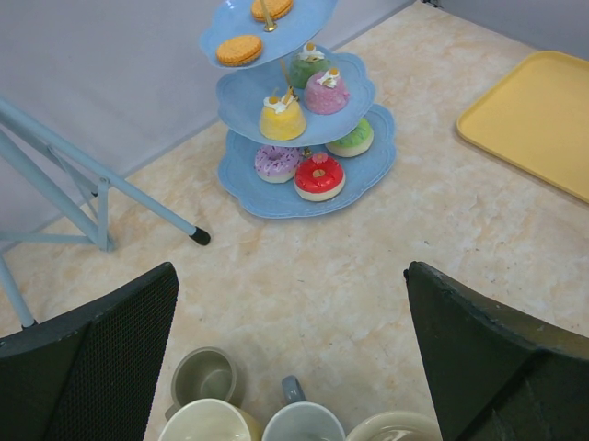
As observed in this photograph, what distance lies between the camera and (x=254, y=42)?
1.319ft

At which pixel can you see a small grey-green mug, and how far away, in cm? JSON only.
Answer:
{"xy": [206, 377], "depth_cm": 42.3}

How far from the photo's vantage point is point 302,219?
53.2 centimetres

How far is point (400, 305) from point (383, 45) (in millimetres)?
494

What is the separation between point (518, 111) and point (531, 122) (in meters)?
0.026

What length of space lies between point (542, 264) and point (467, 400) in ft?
1.325

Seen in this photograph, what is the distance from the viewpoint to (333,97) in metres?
0.476

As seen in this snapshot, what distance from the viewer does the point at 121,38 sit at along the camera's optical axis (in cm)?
55.9

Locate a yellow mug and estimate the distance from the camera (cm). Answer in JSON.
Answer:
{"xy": [208, 423], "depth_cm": 32.3}

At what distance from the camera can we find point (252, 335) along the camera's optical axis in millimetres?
454

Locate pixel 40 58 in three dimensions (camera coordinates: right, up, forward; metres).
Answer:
(-0.337, 0.216, 0.520)

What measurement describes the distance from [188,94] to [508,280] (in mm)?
549

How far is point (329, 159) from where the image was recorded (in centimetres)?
53.6

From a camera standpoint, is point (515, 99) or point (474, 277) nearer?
point (474, 277)

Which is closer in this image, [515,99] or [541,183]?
[541,183]

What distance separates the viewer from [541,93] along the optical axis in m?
0.566

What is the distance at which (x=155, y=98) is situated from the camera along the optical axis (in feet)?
2.095

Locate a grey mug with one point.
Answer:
[303, 424]

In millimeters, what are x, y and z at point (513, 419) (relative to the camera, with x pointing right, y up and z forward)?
(44, -40, 79)

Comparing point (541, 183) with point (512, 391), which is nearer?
point (512, 391)
